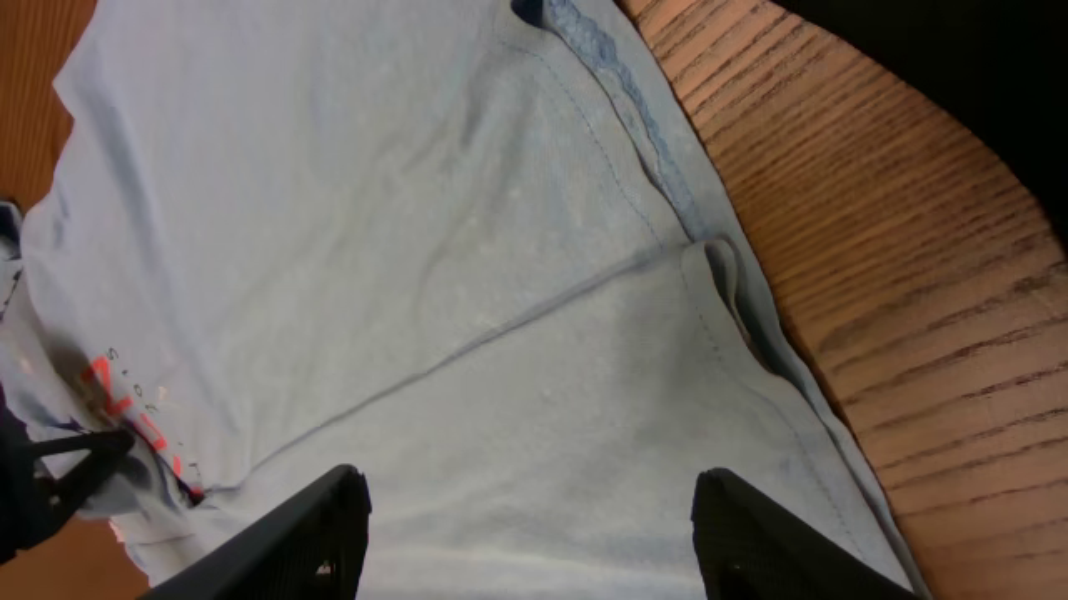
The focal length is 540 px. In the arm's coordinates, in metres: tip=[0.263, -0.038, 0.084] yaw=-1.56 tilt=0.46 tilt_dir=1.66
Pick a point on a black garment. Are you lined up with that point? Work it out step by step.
Black garment: at (977, 50)
Spot straight below the gripper: (662, 290)
Offset right in the image: about 0.060 m
Offset up in the image: about 0.071 m
Image right, in the arm's axes = (cos(yaw), sin(yaw)) = (cos(-1.56), sin(-1.56)) = (0.011, -1.000)
Image up, in the arm's axes = (-sin(yaw), cos(yaw)) = (1.000, 0.011)
Move = offset right * image right + offset up * image up = 0.060 * (0.011, -1.000) + 0.071 * (1.000, 0.011) = (0.072, -0.059) m
Goal = tip + move = (0.263, -0.038) + (0.072, -0.059) = (0.335, -0.097) m
Distance to move = sqrt(0.072^2 + (-0.059)^2) = 0.093 m
Lined up (within 0.02 m)? 0.093 >= 0.02, so no
